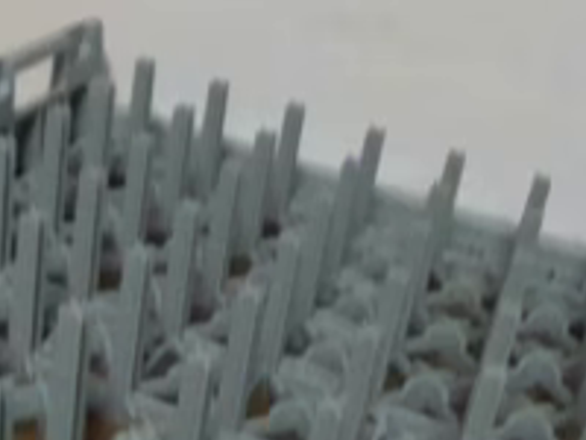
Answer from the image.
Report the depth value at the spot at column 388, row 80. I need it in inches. around 25.1 in
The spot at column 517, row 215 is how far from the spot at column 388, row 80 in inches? around 5.0 in
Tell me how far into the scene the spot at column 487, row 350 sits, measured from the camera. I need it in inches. around 18.4 in
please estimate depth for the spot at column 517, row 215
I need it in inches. around 25.4 in
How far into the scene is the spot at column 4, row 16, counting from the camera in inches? around 27.9 in
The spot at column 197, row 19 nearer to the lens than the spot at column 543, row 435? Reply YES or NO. NO
